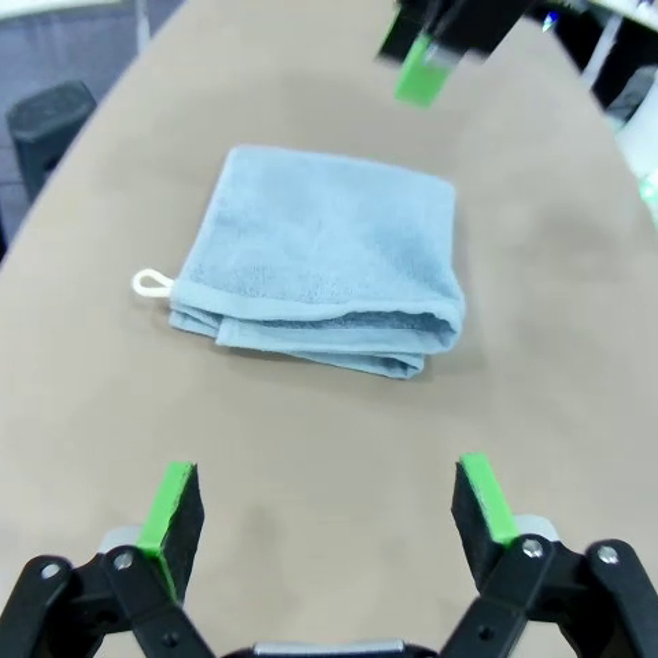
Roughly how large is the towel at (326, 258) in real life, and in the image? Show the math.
True span ≈ 19.0 cm
Opposite edges: (198, 234), (457, 283)
Span in pixels = √((457 − 198)² + (283 − 234)²) = 264 px
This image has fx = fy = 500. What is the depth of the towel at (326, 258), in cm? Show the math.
Distance = focal length × true span / span in pixels = 500 × 19.0 / 264 = 36.0 cm
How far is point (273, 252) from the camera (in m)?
0.356
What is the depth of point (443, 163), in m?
0.434
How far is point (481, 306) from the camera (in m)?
0.351
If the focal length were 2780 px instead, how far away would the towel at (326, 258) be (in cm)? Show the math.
Distance = focal length × true span / span in pixels = 2780 × 19.0 / 264 = 200.1 cm
